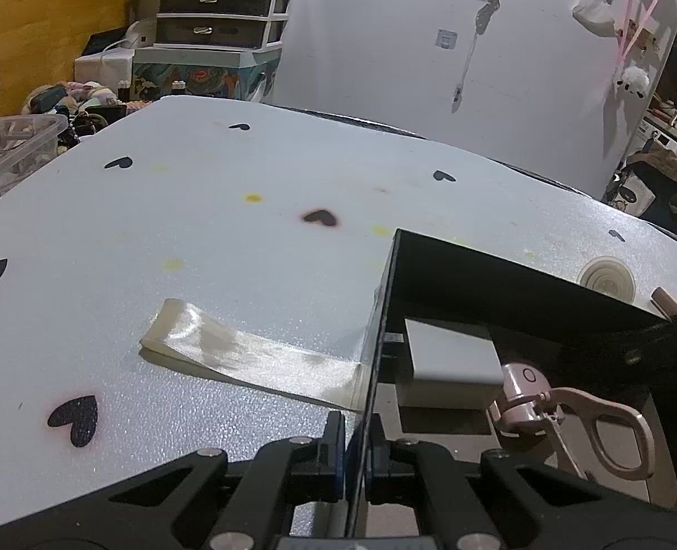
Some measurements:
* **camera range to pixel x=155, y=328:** 0.212 metres
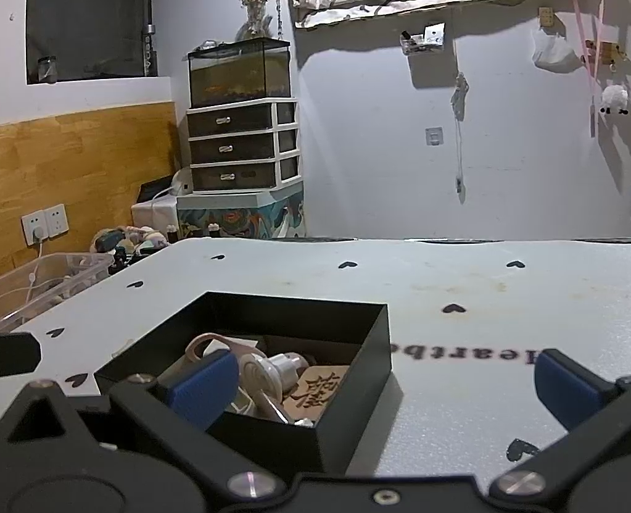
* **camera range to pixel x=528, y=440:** 0.297 metres
